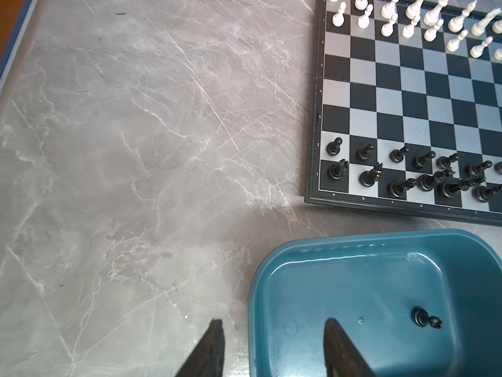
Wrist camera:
required lateral move for the teal tray seen at [480, 284] - right
fingers to the teal tray seen at [480, 284] forward along the tool axis - 10.9 cm
